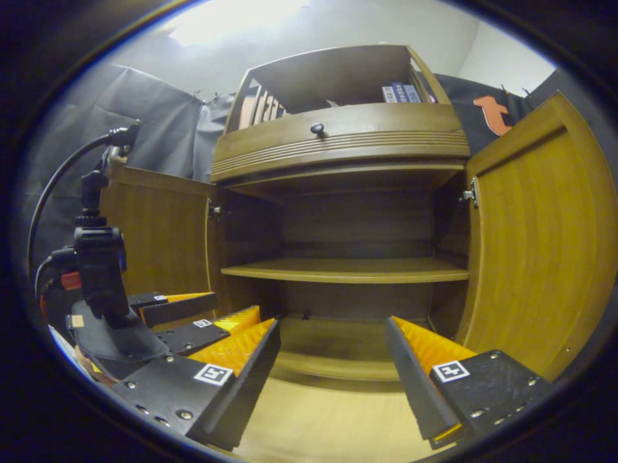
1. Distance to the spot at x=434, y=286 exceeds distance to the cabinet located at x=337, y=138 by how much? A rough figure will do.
9 inches.
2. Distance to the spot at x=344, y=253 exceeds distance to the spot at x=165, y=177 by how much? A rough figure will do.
15 inches.
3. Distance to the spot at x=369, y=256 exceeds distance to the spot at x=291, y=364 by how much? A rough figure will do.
8 inches.
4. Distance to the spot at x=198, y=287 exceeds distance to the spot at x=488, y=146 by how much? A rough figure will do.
8 inches.
